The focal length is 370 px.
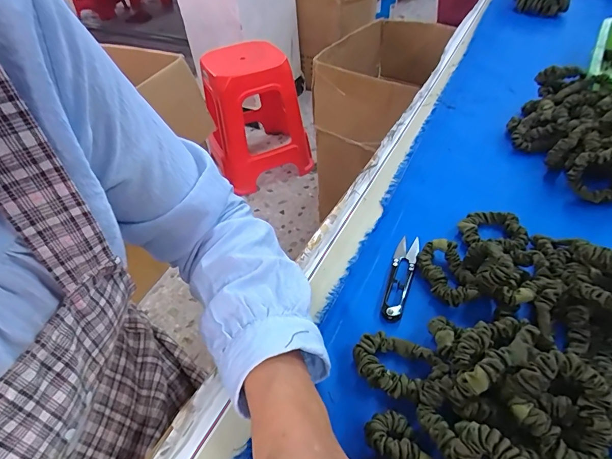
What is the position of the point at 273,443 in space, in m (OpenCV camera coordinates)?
(-0.017, 0.113, 0.197)

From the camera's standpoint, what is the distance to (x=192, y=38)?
5.536 ft

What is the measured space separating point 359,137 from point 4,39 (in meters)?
0.911

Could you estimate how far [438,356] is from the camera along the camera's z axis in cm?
28.8

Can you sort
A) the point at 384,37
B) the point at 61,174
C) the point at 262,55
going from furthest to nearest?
the point at 262,55
the point at 384,37
the point at 61,174

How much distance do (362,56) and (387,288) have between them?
117.4 centimetres

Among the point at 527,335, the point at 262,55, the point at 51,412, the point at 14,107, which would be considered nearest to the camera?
the point at 14,107

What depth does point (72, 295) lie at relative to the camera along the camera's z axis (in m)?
0.225

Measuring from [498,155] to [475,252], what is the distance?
0.734 feet

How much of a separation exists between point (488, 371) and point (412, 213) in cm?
21.8

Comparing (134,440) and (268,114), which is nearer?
(134,440)

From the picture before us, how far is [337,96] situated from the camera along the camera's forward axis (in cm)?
97.8

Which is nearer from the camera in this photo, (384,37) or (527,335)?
(527,335)

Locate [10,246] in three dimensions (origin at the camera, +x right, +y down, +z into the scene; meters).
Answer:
(-0.155, 0.009, 0.196)

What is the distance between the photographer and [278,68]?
1.376 m

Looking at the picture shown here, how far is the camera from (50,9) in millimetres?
189

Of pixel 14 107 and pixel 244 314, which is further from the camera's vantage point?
pixel 244 314

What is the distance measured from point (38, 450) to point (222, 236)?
0.589 ft

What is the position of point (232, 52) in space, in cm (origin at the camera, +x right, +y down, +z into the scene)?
(-27.8, -67.4, 142.0)

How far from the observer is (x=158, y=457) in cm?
26.4

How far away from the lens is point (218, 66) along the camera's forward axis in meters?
1.385

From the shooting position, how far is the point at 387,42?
1238 millimetres

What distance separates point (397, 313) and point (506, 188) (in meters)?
0.254
